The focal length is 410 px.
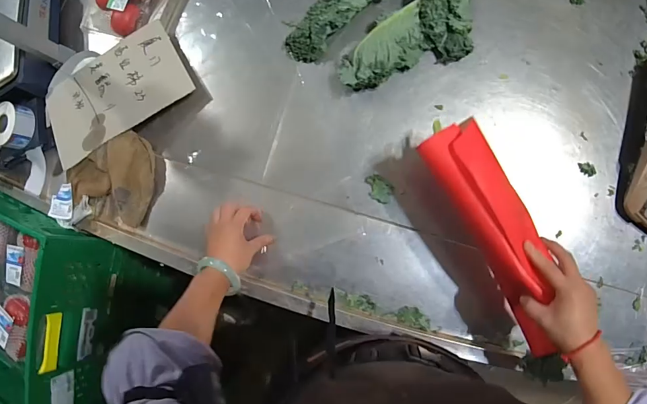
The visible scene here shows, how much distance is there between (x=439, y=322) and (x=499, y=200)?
245 millimetres

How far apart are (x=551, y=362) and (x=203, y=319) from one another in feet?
1.506

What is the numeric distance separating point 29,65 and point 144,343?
61.2 cm

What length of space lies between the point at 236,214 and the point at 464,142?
1.135 ft

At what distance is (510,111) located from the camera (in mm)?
622

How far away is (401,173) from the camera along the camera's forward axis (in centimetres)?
63.9

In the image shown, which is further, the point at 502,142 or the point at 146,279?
the point at 146,279

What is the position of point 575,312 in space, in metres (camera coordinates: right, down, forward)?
(0.296, 0.129, 0.396)

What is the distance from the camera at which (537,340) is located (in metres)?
0.457

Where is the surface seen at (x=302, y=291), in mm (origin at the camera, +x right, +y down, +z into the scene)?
(-33, 144, 639)

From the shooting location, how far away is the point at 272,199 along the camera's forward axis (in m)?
0.658

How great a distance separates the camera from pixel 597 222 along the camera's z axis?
0.589 metres

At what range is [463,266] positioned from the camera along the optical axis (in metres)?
0.700

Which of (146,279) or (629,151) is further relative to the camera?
(146,279)

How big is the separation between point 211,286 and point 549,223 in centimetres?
53.5

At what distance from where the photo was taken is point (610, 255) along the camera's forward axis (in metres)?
0.579

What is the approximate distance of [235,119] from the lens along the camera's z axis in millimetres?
687

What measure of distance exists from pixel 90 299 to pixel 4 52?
52.3 centimetres

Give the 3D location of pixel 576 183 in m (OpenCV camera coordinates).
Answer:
(0.434, -0.031, 0.599)

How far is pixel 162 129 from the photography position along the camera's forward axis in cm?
68.4
